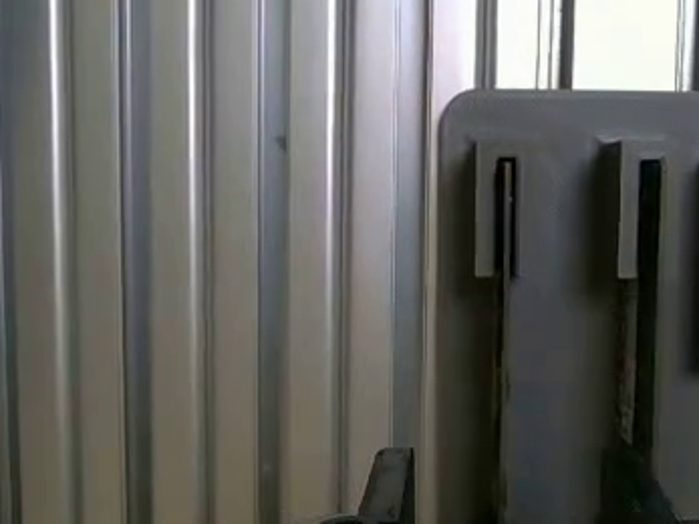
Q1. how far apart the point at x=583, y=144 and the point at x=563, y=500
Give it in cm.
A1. 10.2

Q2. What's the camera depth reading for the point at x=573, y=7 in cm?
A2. 21.8

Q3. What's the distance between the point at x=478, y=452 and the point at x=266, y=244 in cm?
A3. 8.6

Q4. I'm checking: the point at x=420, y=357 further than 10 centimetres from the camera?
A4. Yep.

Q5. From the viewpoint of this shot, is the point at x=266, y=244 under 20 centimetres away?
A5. Nope.

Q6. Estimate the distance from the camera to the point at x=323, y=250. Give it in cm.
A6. 23.2

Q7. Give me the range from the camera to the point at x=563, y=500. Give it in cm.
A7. 22.3

